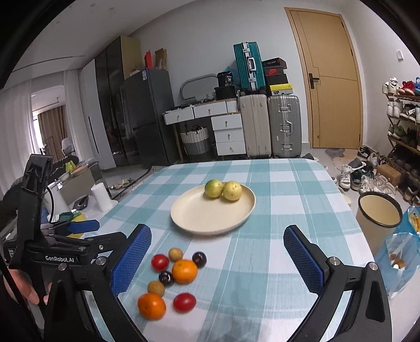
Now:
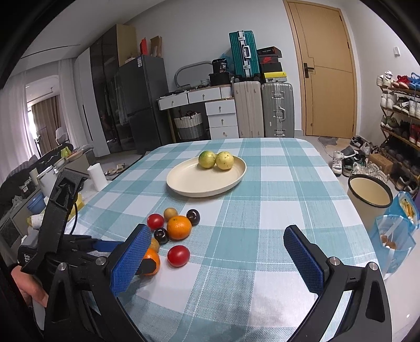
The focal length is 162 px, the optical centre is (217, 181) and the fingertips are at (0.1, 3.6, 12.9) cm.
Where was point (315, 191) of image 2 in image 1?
[327, 224]
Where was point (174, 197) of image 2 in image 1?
[179, 232]
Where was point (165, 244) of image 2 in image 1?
[171, 286]
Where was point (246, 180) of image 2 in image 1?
[255, 213]
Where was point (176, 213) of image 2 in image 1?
[181, 253]
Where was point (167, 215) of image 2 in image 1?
[171, 256]
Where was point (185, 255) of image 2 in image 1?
[192, 303]
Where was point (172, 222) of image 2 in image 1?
[178, 268]
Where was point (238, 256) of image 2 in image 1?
[245, 303]
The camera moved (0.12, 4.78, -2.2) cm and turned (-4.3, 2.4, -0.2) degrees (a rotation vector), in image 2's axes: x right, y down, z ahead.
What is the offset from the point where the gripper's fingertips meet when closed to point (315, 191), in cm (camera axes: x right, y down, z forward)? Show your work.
In image 1: (327, 224)
Lens distortion: too large to triangulate
Depth ≈ 29.7 cm
Right of the camera ≈ 20.9 cm
Down from the camera ≈ 1.9 cm
From the fingertips = (right, down, depth) - fingertips = (20.9, 1.9, 29.7) - (0.1, 3.6, 12.9) = (20.8, -1.7, 16.8) cm
Would closing now pinch that exact spot? no
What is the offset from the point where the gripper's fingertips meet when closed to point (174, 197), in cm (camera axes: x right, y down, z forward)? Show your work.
In image 1: (179, 232)
Lens distortion: too large to triangulate
Depth ≈ 35.4 cm
Right of the camera ≈ -9.8 cm
Down from the camera ≈ 3.4 cm
From the fingertips = (right, down, depth) - fingertips = (-9.8, 3.4, 35.4) - (0.1, 3.6, 12.9) = (-9.9, -0.2, 22.5) cm
Would closing now pinch that exact spot? no
